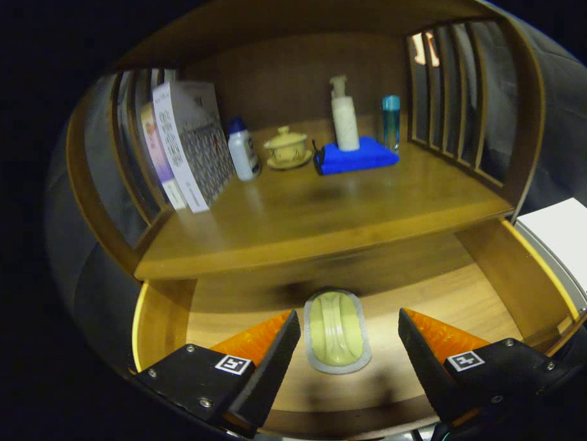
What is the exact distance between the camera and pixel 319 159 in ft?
1.183

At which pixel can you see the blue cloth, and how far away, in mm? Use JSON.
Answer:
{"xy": [352, 156], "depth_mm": 325}

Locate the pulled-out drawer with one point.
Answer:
(531, 281)

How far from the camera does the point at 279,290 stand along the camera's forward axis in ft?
0.989

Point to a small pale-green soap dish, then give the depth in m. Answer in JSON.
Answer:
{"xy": [337, 332], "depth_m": 0.200}

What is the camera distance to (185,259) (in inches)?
9.26

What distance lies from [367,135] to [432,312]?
17.01 inches

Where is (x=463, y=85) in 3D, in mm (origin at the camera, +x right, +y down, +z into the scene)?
(235, -249, 169)

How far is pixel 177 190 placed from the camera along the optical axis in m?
0.335

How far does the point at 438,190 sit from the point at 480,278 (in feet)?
0.556

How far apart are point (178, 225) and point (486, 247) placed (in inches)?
18.80

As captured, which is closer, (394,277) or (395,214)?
(395,214)

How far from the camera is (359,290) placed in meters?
0.263

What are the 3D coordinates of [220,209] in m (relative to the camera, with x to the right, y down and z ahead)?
(-0.116, -0.020, 0.315)

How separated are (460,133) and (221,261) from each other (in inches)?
15.93

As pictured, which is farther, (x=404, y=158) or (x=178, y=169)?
(x=404, y=158)

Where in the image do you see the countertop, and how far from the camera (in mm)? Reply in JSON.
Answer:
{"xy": [314, 224], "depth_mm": 232}

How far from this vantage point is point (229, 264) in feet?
0.695

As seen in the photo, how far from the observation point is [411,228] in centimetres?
18.6

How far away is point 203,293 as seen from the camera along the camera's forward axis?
0.328 m

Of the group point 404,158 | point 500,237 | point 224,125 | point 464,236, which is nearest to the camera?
point 500,237
